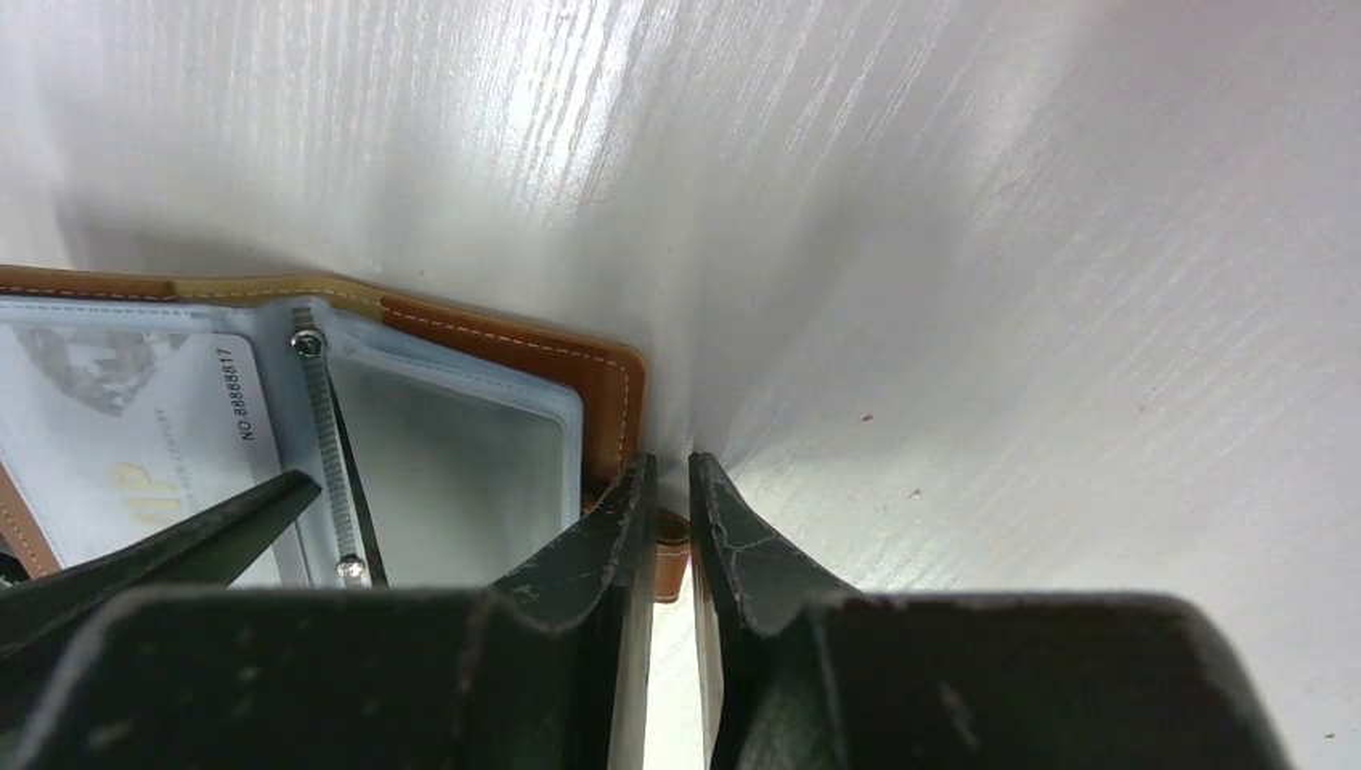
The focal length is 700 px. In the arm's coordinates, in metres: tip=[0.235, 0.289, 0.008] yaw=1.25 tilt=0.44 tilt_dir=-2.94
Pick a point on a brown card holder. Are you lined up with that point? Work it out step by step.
Brown card holder: at (597, 368)
Where the gripper would land: (671, 462)
Offset right in the picture: about -0.015 m
Offset up in the picture: about 0.022 m
Picture right, in the arm's axes = (cos(yaw), sin(yaw)) = (cos(1.25), sin(1.25)) = (0.315, 0.949)
Picture up, in the arm's axes = (-sin(yaw), cos(yaw)) = (-0.949, 0.315)
Move = offset right * picture right + offset up * picture up = -0.015 * (0.315, 0.949) + 0.022 * (-0.949, 0.315) = (-0.026, -0.007) m
New position = tip + move = (0.235, 0.289) + (-0.026, -0.007) = (0.209, 0.282) m
Distance to move = sqrt((-0.026)^2 + (-0.007)^2) = 0.027 m
Lined up (within 0.02 m)? 0.027 >= 0.02, so no
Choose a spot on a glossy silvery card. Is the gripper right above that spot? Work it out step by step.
Glossy silvery card: at (134, 416)
Where the gripper would land: (671, 462)
Offset right in the picture: about -0.117 m
Offset up in the picture: about 0.007 m
Picture right, in the arm's axes = (cos(yaw), sin(yaw)) = (cos(1.25), sin(1.25)) = (0.315, 0.949)
Picture up, in the arm's axes = (-sin(yaw), cos(yaw)) = (-0.949, 0.315)
Move = offset right * picture right + offset up * picture up = -0.117 * (0.315, 0.949) + 0.007 * (-0.949, 0.315) = (-0.043, -0.109) m
New position = tip + move = (0.235, 0.289) + (-0.043, -0.109) = (0.192, 0.180) m
Distance to move = sqrt((-0.043)^2 + (-0.109)^2) = 0.117 m
Lined up (within 0.02 m)? 0.117 >= 0.02, so no
